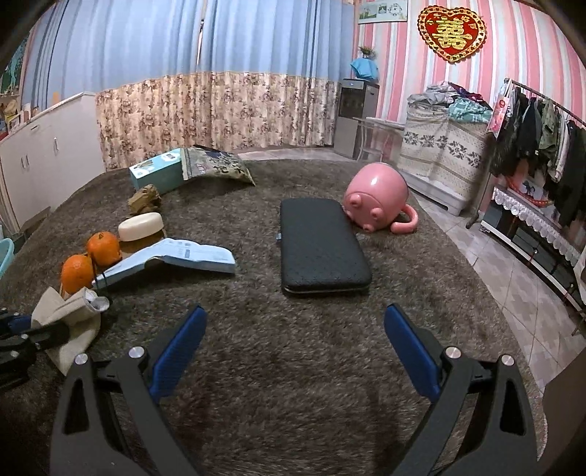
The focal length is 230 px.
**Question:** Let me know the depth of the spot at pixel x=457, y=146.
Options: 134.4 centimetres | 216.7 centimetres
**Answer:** 134.4 centimetres

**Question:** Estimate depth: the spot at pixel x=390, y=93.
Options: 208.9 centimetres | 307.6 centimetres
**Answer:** 208.9 centimetres

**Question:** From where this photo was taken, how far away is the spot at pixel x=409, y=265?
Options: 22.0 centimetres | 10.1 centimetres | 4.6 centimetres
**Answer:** 22.0 centimetres

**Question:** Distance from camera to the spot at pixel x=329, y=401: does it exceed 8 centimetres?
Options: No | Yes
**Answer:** Yes

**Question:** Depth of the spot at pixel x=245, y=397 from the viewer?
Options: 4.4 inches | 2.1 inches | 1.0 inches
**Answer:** 4.4 inches

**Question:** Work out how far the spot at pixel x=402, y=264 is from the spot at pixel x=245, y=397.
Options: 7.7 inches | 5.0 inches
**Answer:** 7.7 inches

